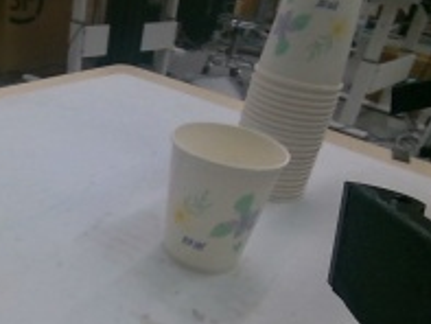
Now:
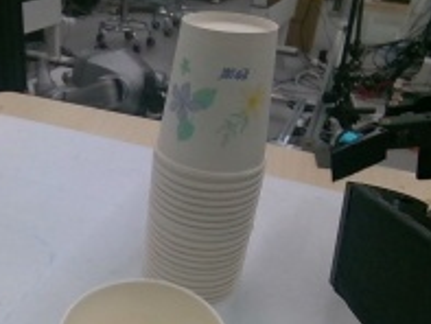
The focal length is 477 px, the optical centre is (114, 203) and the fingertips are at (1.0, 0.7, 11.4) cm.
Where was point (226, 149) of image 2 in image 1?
[311, 64]
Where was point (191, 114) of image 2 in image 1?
[288, 35]
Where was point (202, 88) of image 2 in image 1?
[300, 14]
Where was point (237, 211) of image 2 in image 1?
[314, 120]
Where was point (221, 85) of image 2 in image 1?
[315, 12]
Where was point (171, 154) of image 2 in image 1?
[268, 66]
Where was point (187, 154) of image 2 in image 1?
[280, 66]
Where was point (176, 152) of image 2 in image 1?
[272, 64]
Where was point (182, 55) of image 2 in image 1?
out of view
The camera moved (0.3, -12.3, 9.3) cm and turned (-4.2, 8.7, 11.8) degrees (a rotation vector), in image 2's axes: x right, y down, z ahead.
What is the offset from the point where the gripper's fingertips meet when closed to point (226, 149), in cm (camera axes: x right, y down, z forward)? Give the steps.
In image 1: (311, 64)
Lens distortion: small
With the camera's turn undone = (311, 64) rotated by (4.2, -8.7, -11.8) degrees = (200, 3)
Shift in y = 3 - 149 = -146 px
Pixels from centre = 3 - 203 = -200 px
Depth = (focal length * move down - pixels from centre * move ahead) / shift = (477 * (-12.3) - (-200) * 9.3) / (-146) = (-5867.1 - (-1860)) / (-146) = -4007.1 / (-146) = 27.4 cm
Right of the camera = (x - centre x) * depth / focal length = (226 - 114) * 27.4 / 477 = 6.4 cm
Down from the camera = (y - centre y) * depth / focal length = (149 - 203) * 27.4 / 477 = -3.1 cm
Offset = (right, down, depth) - fingertips = (6.4, -3.1, 27.4) - (1.0, 0.7, 11.4) = (5.4, -3.8, 16.0) cm
Between the fingers? no
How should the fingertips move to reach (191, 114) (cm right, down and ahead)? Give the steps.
In image 1: (288, 35)
Lens distortion: small
With the camera's turn undone = (288, 35) rotated by (4.2, -8.7, -11.8) degrees = (174, -23)
Shift in y = -23 - 114 = -137 px
Pixels from centre = -23 - 203 = -226 px
Depth = (focal length * move down - pixels from centre * move ahead) / shift = (477 * (-12.3) - (-226) * 9.3) / (-137) = (-5867.1 - (-2101.8)) / (-137) = -3765.3 / (-137) = 27.5 cm
Right of the camera = (x - centre x) * depth / focal length = (191 - 114) * 27.5 / 477 = 4.4 cm
Down from the camera = (y - centre y) * depth / focal length = (114 - 203) * 27.5 / 477 = -5.1 cm
Offset = (right, down, depth) - fingertips = (4.4, -5.1, 27.5) - (1.0, 0.7, 11.4) = (3.4, -5.8, 16.1) cm
Between the fingers? no
